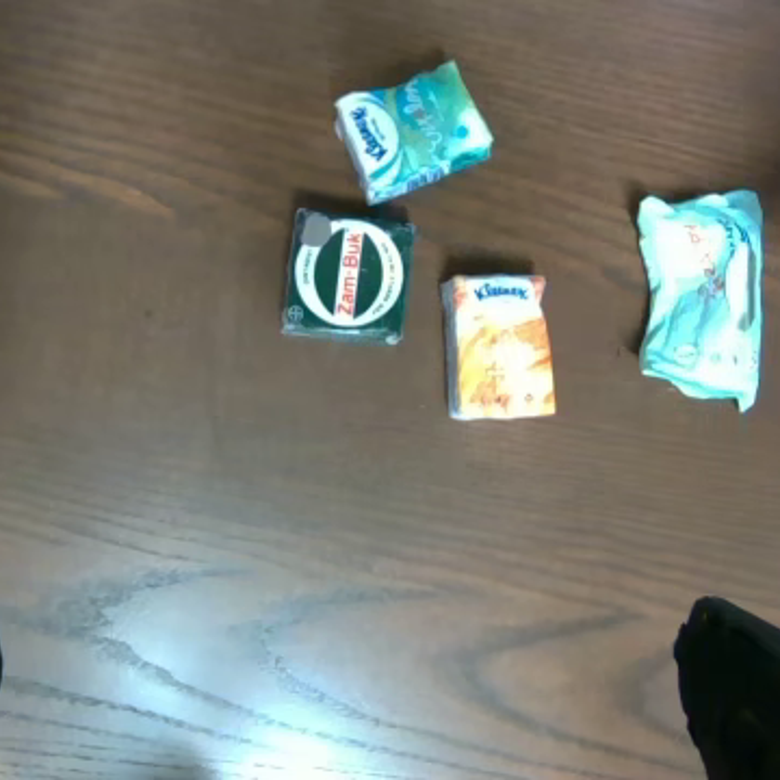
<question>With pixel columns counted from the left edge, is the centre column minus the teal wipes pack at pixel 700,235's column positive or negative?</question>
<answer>Negative</answer>
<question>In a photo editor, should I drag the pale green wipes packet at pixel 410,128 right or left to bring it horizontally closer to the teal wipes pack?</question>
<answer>Right</answer>
